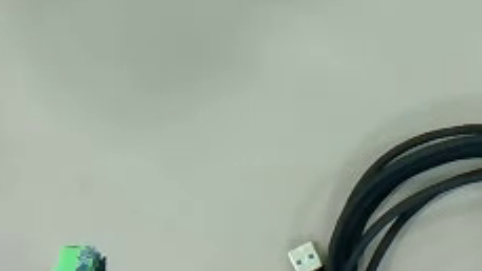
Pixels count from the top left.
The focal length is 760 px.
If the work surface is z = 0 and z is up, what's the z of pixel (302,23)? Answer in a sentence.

Pixel (302,23) is 0 mm above the work surface.

